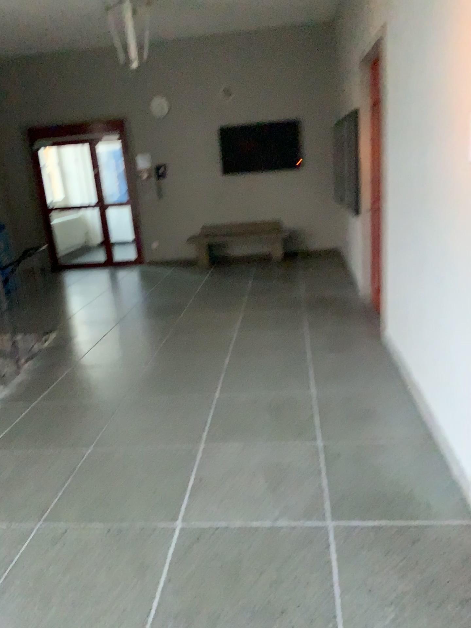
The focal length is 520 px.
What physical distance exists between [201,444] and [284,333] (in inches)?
73.9

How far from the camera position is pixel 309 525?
2.28 meters

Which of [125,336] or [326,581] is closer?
[326,581]

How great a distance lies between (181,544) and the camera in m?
2.23

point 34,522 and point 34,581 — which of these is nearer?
point 34,581

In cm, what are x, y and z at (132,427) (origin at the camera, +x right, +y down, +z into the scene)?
(-64, 75, 327)

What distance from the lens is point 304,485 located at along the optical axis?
2.55 meters

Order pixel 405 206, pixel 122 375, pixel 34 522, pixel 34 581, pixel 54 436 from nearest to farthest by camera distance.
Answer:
pixel 34 581 → pixel 34 522 → pixel 54 436 → pixel 405 206 → pixel 122 375

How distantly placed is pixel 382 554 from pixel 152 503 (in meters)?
1.09

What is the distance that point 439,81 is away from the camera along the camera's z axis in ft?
8.75

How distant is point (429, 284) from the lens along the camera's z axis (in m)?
3.10

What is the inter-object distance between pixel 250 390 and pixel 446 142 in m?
1.97

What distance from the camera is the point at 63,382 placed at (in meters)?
4.03

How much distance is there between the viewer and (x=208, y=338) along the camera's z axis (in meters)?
4.72

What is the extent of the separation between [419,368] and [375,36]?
2945mm

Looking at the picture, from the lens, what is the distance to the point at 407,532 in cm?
218

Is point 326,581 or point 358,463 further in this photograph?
point 358,463

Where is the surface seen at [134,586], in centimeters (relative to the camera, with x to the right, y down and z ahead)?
(-39, 109, 204)

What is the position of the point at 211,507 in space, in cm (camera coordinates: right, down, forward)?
(-11, 95, 245)

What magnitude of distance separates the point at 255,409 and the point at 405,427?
915 mm

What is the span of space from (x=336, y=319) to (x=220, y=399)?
6.17 feet

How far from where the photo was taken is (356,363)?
3918 millimetres

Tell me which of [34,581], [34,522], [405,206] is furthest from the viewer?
[405,206]
